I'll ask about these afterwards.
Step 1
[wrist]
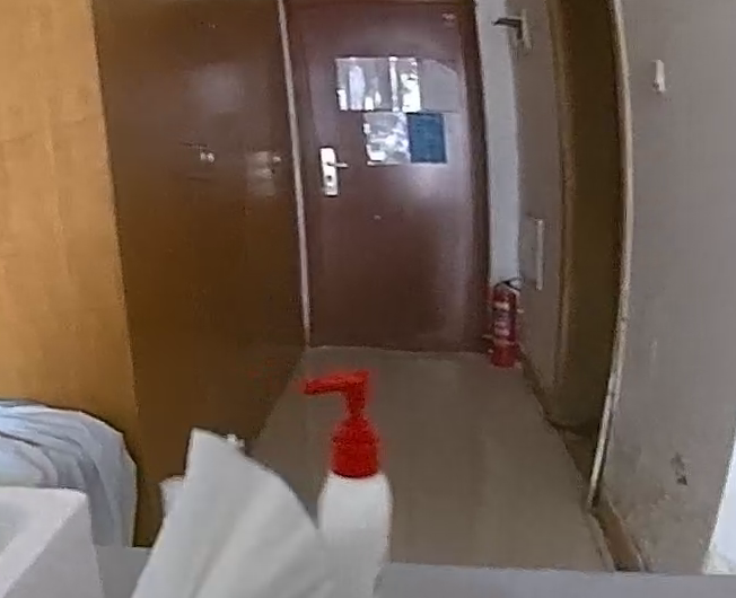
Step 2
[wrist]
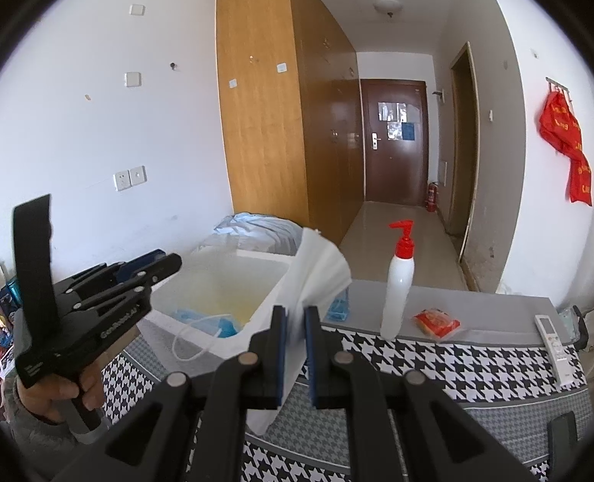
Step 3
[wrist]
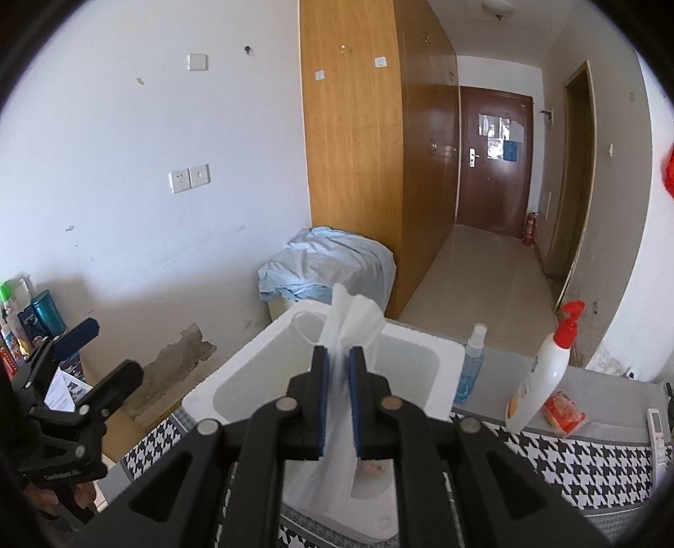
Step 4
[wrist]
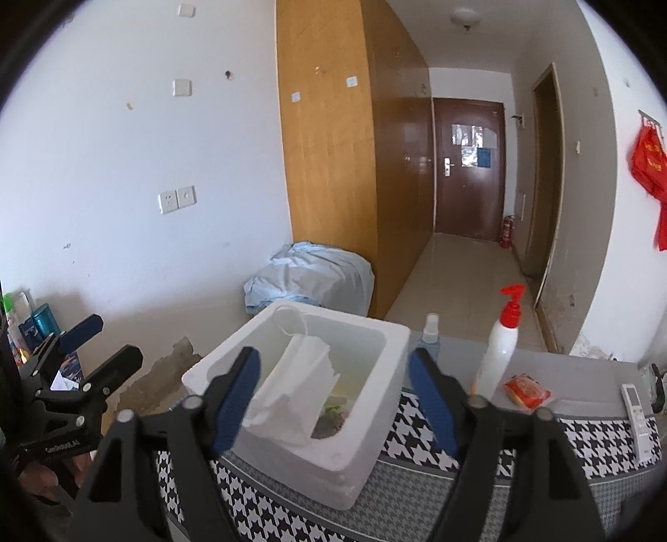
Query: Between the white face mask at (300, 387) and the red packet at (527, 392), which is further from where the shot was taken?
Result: the red packet
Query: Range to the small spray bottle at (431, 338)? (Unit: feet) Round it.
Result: about 1 foot
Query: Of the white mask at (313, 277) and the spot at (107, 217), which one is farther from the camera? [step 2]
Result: the spot at (107, 217)
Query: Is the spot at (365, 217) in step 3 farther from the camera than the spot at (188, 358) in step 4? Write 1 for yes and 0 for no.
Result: 1
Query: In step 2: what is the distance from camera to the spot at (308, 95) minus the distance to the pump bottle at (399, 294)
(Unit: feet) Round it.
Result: about 3 feet
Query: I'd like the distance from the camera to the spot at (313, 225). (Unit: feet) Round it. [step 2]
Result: about 5 feet
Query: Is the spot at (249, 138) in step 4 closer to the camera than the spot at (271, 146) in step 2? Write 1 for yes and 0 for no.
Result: 1
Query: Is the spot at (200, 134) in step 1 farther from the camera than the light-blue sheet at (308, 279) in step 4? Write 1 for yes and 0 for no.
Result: 1
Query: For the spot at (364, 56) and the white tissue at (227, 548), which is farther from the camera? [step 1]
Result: the spot at (364, 56)
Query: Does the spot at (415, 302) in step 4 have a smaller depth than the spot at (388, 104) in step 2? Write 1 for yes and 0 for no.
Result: 1
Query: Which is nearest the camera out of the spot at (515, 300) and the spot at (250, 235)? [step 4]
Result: the spot at (515, 300)
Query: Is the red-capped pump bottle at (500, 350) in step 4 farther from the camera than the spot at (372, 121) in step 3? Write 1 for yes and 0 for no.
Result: 0
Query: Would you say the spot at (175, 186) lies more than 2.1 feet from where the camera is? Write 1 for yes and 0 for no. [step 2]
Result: 1
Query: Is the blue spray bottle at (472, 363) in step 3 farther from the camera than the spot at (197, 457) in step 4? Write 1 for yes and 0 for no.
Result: 1
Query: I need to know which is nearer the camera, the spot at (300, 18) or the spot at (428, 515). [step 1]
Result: the spot at (428, 515)
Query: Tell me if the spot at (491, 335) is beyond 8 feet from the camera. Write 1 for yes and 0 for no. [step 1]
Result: 1
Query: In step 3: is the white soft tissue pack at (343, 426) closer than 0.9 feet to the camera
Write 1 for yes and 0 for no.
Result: 1
